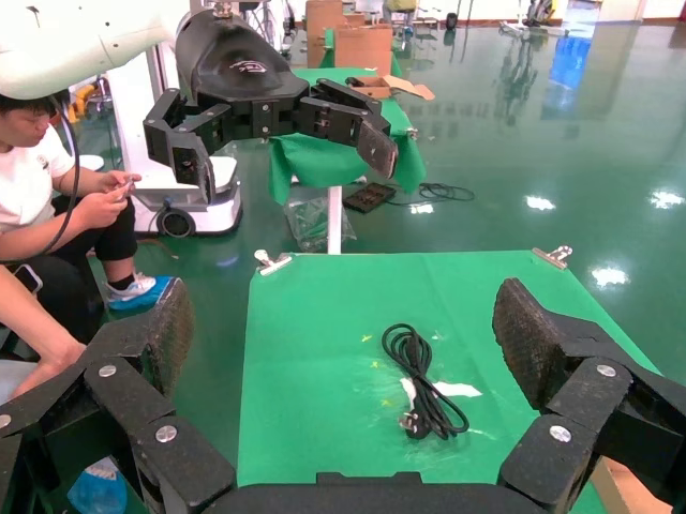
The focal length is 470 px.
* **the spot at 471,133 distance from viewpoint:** 3.3m
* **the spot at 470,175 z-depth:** 2.8m
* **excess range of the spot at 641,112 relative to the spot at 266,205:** 0.9m
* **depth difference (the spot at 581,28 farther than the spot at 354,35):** 2.0m
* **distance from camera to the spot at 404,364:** 0.7m
